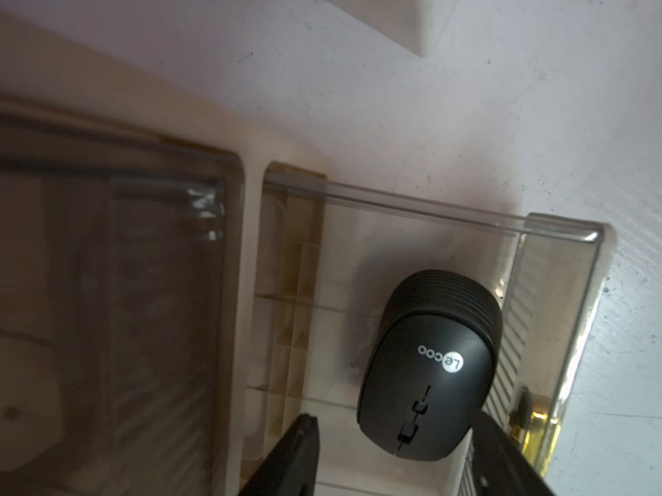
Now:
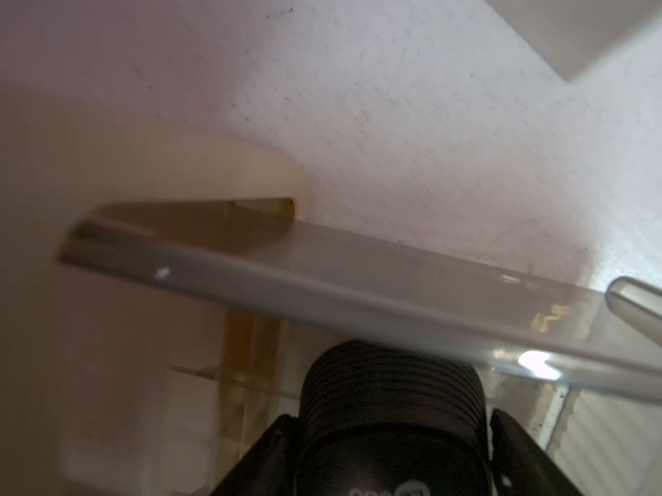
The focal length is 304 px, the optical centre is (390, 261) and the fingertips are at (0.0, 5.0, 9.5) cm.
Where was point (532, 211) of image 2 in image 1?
[421, 140]
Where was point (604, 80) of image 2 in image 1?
[442, 49]
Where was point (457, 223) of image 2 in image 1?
[376, 159]
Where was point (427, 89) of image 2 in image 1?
[340, 81]
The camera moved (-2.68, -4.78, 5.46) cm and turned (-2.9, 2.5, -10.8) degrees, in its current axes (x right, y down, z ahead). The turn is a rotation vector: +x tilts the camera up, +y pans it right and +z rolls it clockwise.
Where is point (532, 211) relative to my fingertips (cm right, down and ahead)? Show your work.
In image 1: (421, 140)
Lens distortion: small
Corrected for the turn = (421, 140) rotated by (2.9, -2.5, 10.8) degrees = (432, 129)
Parallax in x = 432 − 532 = -100 px
Pixels from centre = 432 − 390 = 42 px
Depth = (focal length × move right − pixels from centre × move ahead) ÷ parallax = (304 × (-2.68) − 42 × 5.46) ÷ (-100) = (-814.72 − 229.32) ÷ (-100) = -1044.04 ÷ (-100) = 10.4 cm
Right of the camera = (x − centre x) × depth ÷ focal length = (532 − 390) × 10.4 ÷ 304 = 4.9 cm
Down from the camera = (y − centre y) × depth ÷ focal length = (211 − 261) × 10.4 ÷ 304 = -1.7 cm
From the fingertips = (right, down, depth) − fingertips = (4.9, -1.7, 10.4) − (0.0, 5.0, 9.5) = (4.9, -6.7, 0.9) cm
Between the fingers? no
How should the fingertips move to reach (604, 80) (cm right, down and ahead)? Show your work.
In image 1: (442, 49)
Lens distortion: small
Corrected for the turn = (442, 49) rotated by (2.9, -2.5, 10.8) degrees = (471, 40)
Parallax in x = 471 − 604 = -133 px
Pixels from centre = 471 − 390 = 81 px
Depth = (focal length × move right − pixels from centre × move ahead) ÷ parallax = (304 × (-2.68) − 81 × 5.46) ÷ (-133) = (-814.72 − 442.26) ÷ (-133) = -1256.98 ÷ (-133) = 9.5 cm
Right of the camera ≈ 6.7 cm
Down from the camera ≈ -5.3 cm
From the fingertips = (right, down, depth) − fingertips = (6.7, -5.3, 9.5) − (0.0, 5.0, 9.5) = (6.7, -10.3, 0.0) cm
Between the fingers? no
